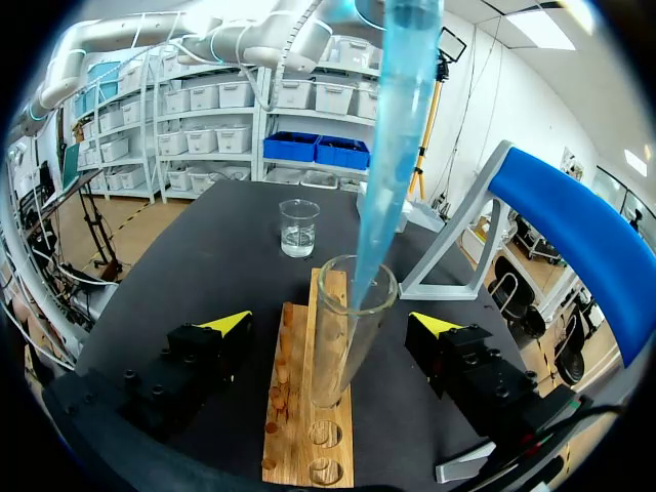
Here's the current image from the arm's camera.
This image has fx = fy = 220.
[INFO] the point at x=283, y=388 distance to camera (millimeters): 171
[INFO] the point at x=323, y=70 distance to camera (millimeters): 1424
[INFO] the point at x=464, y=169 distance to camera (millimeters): 2201
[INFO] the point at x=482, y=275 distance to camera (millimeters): 300
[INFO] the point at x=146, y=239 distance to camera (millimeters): 1352
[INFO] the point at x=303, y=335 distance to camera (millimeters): 227
